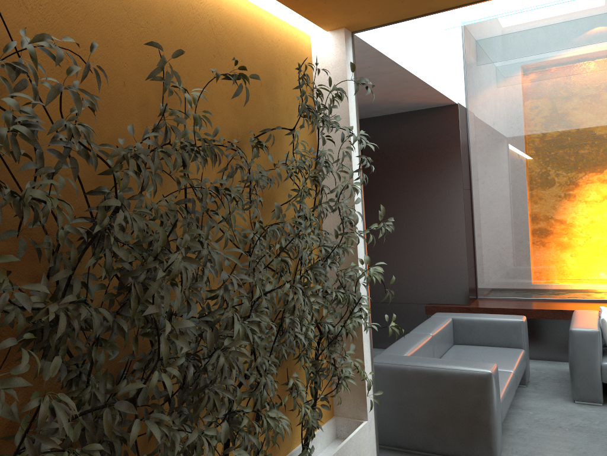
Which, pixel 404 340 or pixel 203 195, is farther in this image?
pixel 404 340

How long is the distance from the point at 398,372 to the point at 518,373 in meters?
1.36

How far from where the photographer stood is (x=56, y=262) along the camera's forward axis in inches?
61.7

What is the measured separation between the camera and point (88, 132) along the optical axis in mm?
1459

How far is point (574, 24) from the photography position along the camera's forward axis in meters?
6.01

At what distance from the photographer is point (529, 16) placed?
6.24 metres

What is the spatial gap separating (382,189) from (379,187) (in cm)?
5

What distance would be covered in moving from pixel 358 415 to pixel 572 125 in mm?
4462

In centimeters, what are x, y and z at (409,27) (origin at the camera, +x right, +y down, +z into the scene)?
(94, -179, 469)

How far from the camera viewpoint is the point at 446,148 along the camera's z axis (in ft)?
20.7

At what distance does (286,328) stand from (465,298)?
4620 mm

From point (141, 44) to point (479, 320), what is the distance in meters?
4.26

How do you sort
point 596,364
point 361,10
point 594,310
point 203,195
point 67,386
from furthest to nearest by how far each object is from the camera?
1. point 594,310
2. point 596,364
3. point 361,10
4. point 203,195
5. point 67,386

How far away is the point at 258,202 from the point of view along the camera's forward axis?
2673 mm

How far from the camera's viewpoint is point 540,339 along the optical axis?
592 centimetres

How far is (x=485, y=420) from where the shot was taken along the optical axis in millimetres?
3561

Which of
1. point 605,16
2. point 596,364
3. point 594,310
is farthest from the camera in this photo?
point 605,16

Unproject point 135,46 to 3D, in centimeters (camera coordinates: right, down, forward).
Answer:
(-70, -75, 218)

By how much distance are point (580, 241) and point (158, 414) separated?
5798 millimetres

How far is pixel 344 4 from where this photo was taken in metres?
3.06

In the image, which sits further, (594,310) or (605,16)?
(605,16)

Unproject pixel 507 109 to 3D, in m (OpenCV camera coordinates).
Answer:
(2.49, -1.44, 6.40)

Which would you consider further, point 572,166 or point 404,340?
point 572,166
